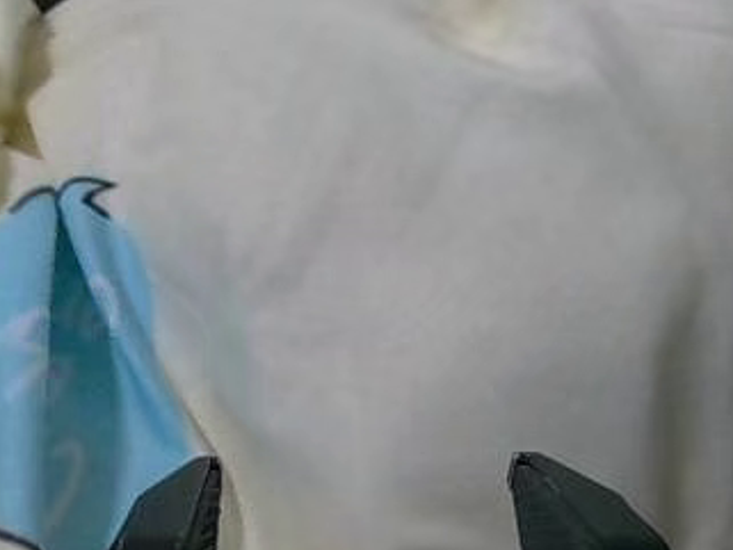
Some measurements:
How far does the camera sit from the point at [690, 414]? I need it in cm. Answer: 15.9 cm
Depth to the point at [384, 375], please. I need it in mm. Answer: 146 mm
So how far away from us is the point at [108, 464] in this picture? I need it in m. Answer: 0.150 m
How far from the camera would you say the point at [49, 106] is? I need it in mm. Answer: 195 mm
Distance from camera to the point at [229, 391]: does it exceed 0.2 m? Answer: Nope
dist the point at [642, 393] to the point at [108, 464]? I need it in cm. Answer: 8.8 cm
